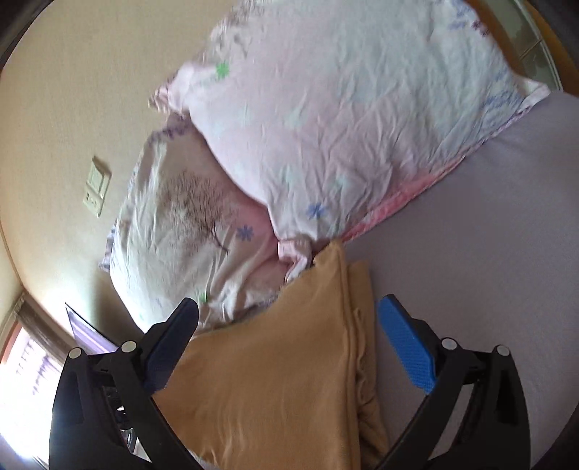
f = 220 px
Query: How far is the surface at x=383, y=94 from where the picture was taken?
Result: 15.9 centimeters
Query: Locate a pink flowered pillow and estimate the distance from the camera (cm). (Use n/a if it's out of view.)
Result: x=343, y=108, 17.6 centimeters
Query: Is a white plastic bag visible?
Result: no
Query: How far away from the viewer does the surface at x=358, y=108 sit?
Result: 17.2 centimeters
